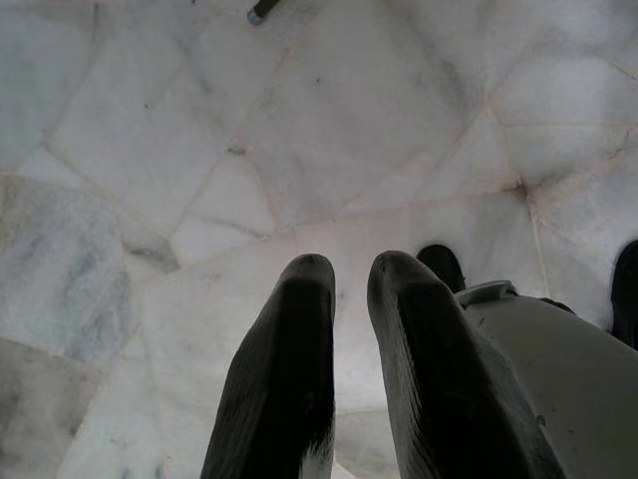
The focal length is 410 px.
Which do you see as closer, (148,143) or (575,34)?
(575,34)

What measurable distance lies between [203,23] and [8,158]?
0.51 m

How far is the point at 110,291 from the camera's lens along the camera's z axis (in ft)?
2.54

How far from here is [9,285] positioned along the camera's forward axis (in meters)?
0.82

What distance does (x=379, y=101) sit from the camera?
66.5 centimetres

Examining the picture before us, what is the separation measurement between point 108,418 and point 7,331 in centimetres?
28.3

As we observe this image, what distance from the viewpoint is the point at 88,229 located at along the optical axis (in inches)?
30.87

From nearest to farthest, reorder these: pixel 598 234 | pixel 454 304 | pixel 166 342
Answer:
pixel 454 304
pixel 598 234
pixel 166 342

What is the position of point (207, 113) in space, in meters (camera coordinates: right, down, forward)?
(-0.204, -0.223, 0.724)

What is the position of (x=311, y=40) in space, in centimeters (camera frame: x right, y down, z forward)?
(-1.6, -33.6, 68.4)

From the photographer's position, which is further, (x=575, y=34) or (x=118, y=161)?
(x=118, y=161)

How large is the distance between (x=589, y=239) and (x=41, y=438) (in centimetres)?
108.2

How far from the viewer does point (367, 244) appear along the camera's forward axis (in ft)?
2.21

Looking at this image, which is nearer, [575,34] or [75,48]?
[575,34]

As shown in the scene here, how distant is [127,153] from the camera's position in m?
0.77

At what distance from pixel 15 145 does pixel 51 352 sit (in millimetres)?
437

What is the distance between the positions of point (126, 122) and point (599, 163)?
0.82m

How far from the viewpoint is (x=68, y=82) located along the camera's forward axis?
2.685 feet

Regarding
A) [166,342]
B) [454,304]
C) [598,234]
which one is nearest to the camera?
[454,304]

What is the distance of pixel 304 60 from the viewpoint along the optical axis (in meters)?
0.69

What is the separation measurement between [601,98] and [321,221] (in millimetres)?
470

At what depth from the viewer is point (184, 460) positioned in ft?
2.48

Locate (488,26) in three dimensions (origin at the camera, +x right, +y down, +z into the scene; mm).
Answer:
(266, -335, 634)
